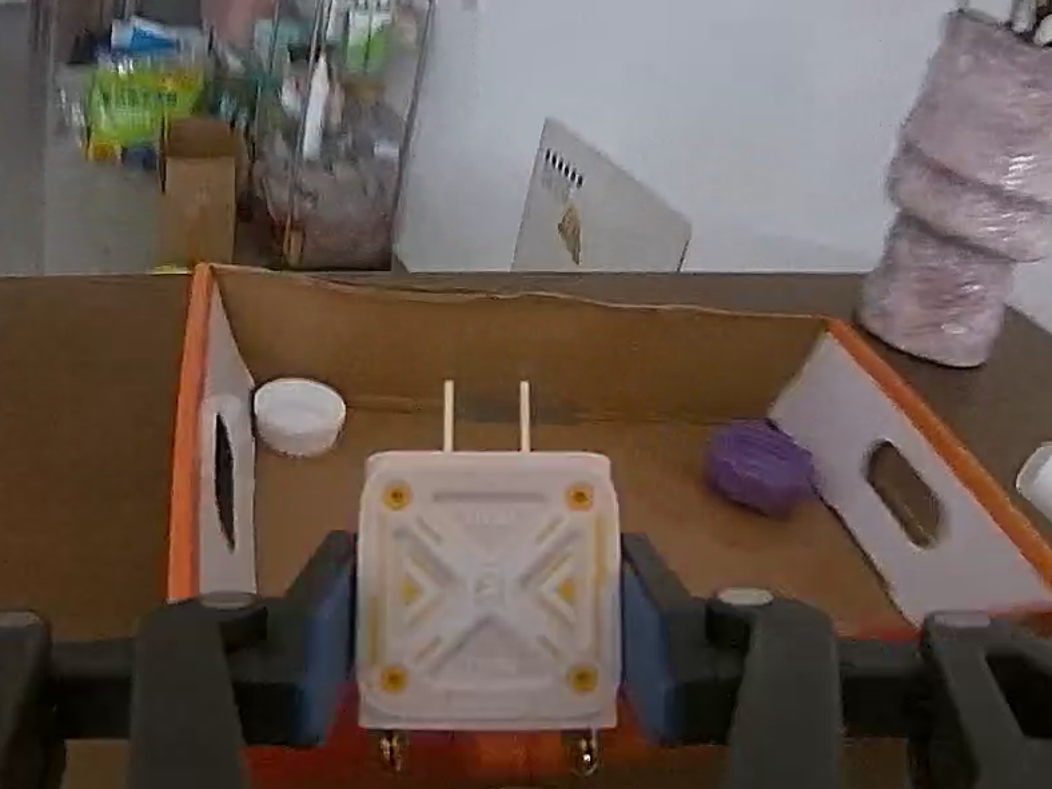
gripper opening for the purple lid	0.059 m
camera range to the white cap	0.438 m
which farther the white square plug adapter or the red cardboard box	the red cardboard box
